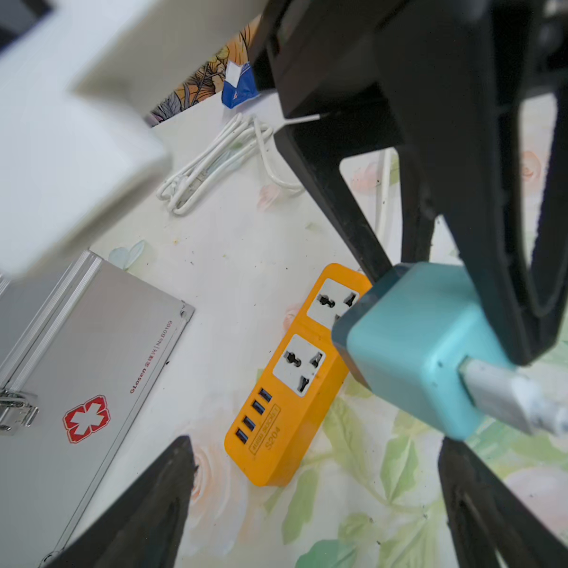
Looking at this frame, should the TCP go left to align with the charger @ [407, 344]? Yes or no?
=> no
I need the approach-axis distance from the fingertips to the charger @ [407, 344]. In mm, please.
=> 8 mm
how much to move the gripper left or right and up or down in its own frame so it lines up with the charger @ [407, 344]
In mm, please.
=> right by 24 mm, up by 33 mm
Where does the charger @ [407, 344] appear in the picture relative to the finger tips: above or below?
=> above
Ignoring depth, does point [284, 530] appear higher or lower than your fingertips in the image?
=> lower
